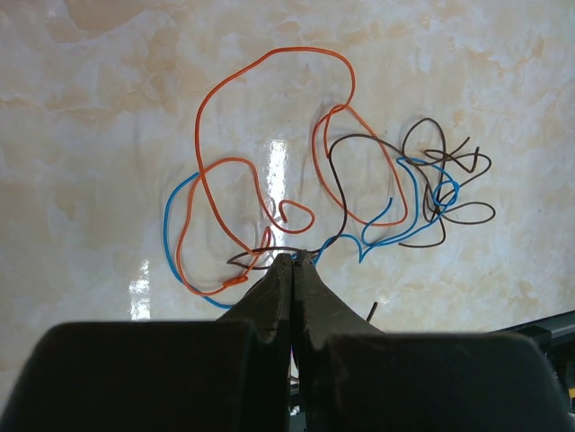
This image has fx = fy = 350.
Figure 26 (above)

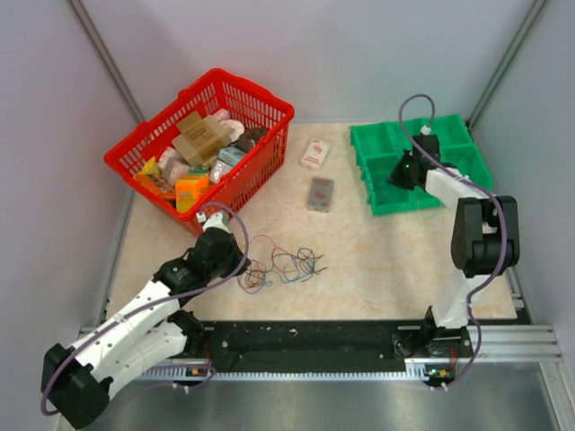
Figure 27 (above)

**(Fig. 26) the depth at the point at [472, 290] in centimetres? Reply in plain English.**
The depth is 33.7 cm.

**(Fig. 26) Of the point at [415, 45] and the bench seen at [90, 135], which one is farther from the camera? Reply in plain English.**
The point at [415, 45], I'd say.

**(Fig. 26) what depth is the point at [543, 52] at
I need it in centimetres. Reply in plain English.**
Roughly 31.5 cm.

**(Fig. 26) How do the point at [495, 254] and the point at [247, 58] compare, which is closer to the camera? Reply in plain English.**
The point at [247, 58] is closest.

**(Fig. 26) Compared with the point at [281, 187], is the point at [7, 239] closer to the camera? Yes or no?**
Yes.

